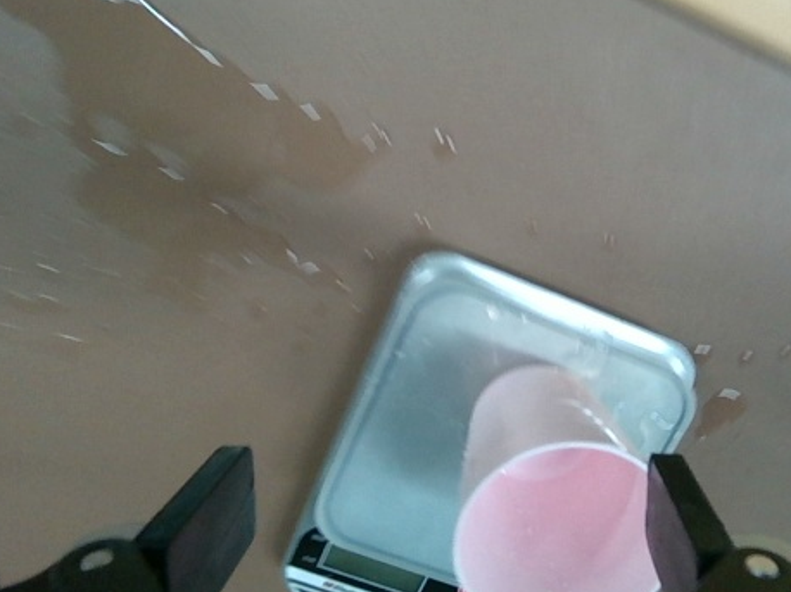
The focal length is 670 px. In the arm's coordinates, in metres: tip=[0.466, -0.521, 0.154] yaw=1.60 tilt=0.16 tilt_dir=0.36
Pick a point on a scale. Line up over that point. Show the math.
Scale: at (467, 320)
Spot straight below the gripper: (453, 316)
Gap right in the picture ≈ 0.006 m
Gap up in the picture ≈ -0.001 m
Picture right, in the arm's axes = (cos(yaw), sin(yaw)) = (cos(1.60), sin(1.60)) = (-0.029, 1.000)
Picture up, in the arm's axes = (-sin(yaw), cos(yaw)) = (-1.000, -0.029)
Move = gap right × picture right + gap up × picture up = 0.006 × (-0.029, 1.000) + (-0.001) × (-1.000, -0.029) = (0.001, 0.006) m
New position = tip + move = (0.466, -0.521) + (0.001, 0.006) = (0.467, -0.515) m
Length of the move = √(0.001² + 0.006²) = 0.006 m
Lined up before the move (within 0.02 m)? 0.006 < 0.02, so yes
